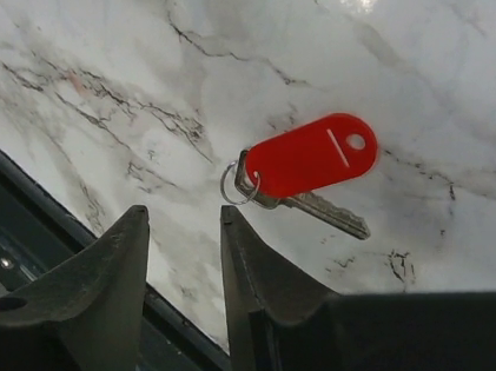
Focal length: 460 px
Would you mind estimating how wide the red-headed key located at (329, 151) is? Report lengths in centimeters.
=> Roughly 2.1cm
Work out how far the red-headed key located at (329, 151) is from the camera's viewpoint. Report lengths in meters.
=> Roughly 0.150m
